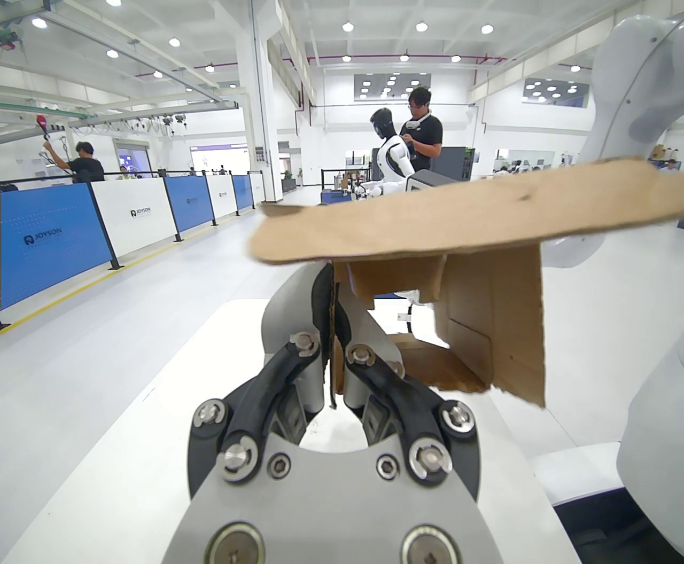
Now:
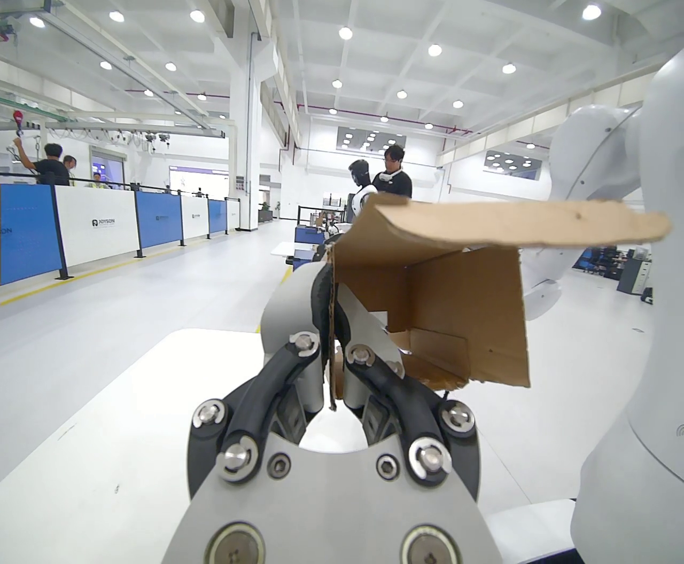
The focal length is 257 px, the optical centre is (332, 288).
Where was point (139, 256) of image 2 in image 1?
[178, 240]
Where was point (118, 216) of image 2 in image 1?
[153, 204]
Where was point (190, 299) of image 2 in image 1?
[230, 275]
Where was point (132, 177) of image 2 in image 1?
[157, 164]
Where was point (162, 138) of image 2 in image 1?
[179, 119]
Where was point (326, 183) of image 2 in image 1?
[347, 140]
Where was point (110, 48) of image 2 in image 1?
[113, 35]
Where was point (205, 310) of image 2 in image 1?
[245, 283]
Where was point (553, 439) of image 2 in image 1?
[603, 386]
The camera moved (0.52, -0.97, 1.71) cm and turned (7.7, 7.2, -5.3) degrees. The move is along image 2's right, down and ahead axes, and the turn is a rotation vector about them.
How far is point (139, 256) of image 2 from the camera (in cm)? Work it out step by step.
Match in image 1: (178, 240)
Lens distortion: too large to triangulate
Depth ≈ 377.4 cm
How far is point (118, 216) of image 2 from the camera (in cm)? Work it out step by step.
Match in image 1: (153, 204)
Lens distortion: too large to triangulate
Depth ≈ 332.0 cm
